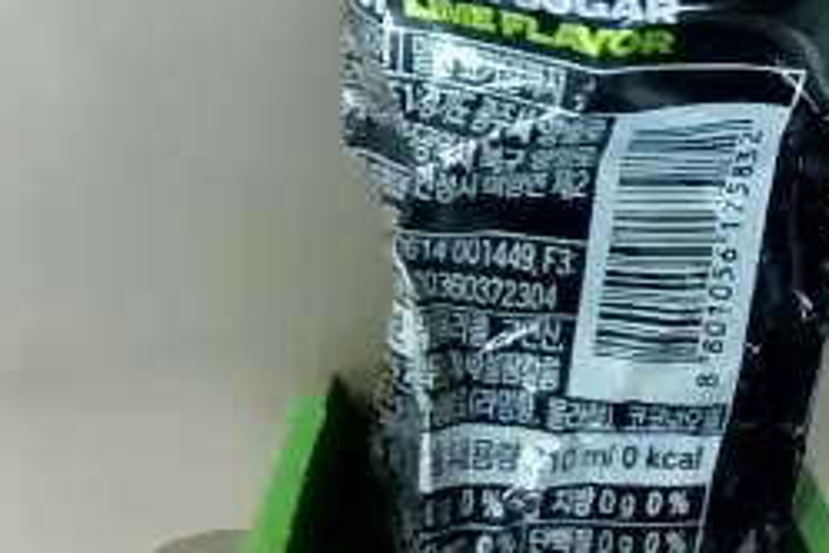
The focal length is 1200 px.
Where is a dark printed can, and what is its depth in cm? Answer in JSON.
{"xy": [614, 88], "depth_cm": 9.8}
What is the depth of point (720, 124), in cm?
9.9
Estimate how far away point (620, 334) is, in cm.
10.4
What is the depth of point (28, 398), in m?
0.144
